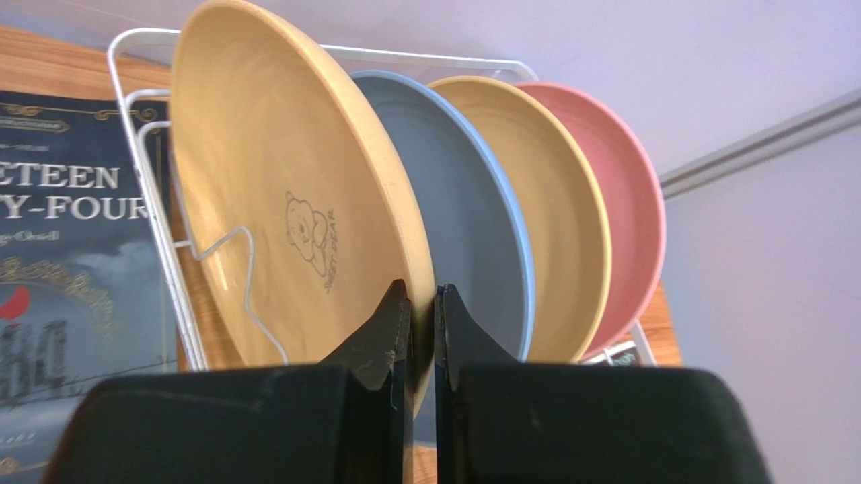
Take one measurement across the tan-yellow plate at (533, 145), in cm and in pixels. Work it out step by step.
True size ≈ 14.6 cm
Edge pixels: (494, 80), (588, 344)
Apparent size = √((588 − 494)² + (344 − 80)²) = 280 px
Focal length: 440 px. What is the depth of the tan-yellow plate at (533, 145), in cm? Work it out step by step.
Depth = focal length × true size / apparent size = 440 × 14.6 / 280 = 22.9 cm
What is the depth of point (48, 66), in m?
0.266
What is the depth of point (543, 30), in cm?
34.0
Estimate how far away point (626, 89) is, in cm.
42.4
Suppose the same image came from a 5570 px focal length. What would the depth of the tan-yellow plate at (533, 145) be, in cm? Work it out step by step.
Depth = focal length × true size / apparent size = 5570 × 14.6 / 280 = 290.4 cm
